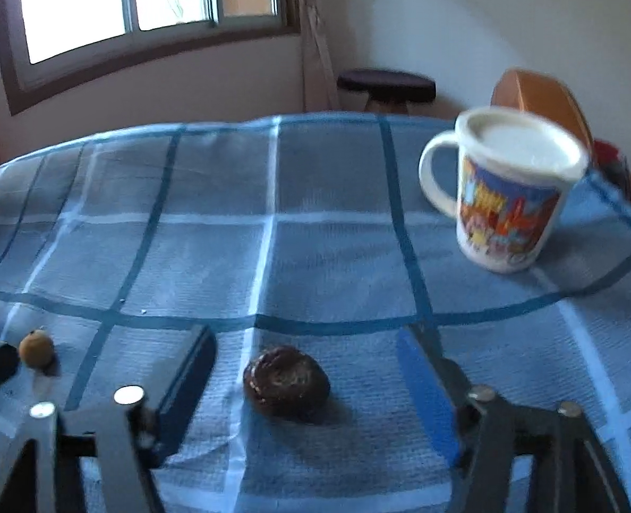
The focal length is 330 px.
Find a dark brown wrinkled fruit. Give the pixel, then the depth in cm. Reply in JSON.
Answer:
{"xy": [286, 381], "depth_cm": 13.7}

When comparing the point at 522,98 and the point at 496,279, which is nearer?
the point at 496,279

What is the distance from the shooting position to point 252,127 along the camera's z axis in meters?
0.294

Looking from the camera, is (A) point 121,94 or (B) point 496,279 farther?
(A) point 121,94

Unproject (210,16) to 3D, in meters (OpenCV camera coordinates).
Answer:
(-0.560, -1.295, 1.334)

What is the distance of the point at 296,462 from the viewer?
12.5cm

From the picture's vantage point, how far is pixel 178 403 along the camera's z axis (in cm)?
7.0

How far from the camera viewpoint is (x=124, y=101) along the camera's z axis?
107.8 centimetres

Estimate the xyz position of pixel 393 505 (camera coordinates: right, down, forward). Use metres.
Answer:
(0.035, 0.108, 0.108)

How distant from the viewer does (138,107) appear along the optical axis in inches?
45.41

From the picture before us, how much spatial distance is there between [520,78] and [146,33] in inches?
61.78

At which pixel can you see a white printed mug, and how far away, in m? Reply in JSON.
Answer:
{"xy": [505, 195], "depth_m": 0.171}

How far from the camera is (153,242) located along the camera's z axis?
0.791 feet

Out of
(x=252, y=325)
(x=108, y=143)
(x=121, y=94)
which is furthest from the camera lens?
(x=121, y=94)

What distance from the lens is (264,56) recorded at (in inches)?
67.31

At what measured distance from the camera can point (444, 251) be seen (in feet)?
0.774

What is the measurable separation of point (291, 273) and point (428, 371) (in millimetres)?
143

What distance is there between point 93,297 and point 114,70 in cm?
127.9

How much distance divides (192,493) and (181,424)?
0.251 ft
